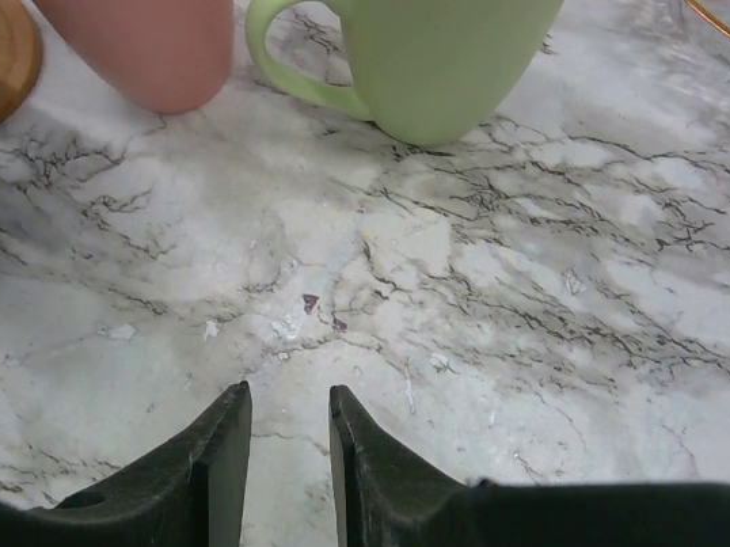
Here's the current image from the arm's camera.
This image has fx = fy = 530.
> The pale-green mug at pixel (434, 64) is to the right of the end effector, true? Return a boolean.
true
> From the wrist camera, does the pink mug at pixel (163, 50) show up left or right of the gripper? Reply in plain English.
Horizontally, the pink mug at pixel (163, 50) is offset from the gripper to the left.
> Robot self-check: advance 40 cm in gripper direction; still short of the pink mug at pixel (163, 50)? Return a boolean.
false
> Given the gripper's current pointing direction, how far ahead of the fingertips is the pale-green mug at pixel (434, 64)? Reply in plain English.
The axial distance from the jaws to the pale-green mug at pixel (434, 64) is 10.5 cm.
